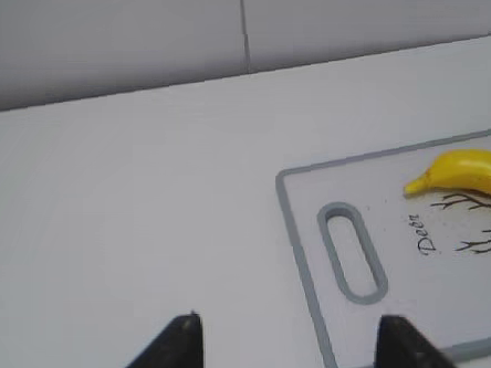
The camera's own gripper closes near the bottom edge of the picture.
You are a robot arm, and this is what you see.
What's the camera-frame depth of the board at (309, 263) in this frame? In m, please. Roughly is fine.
0.47
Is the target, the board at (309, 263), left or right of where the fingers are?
right
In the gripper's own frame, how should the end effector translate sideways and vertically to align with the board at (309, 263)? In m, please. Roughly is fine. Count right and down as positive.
[0.02, 0.13]
